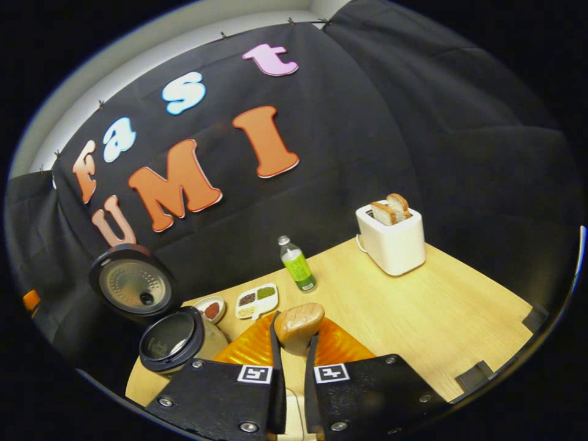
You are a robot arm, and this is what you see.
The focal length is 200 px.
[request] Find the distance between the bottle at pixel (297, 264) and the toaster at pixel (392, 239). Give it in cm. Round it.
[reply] They're about 27 centimeters apart.
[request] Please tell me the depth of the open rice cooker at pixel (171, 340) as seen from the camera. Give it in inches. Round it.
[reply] I'd estimate 15 inches.
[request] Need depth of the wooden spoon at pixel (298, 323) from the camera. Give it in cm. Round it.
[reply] I'd estimate 10 centimeters.
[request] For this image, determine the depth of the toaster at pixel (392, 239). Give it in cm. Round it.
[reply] 41 centimeters.
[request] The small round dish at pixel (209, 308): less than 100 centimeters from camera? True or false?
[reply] True.
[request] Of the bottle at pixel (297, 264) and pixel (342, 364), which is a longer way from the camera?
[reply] That would be the bottle at pixel (297, 264).
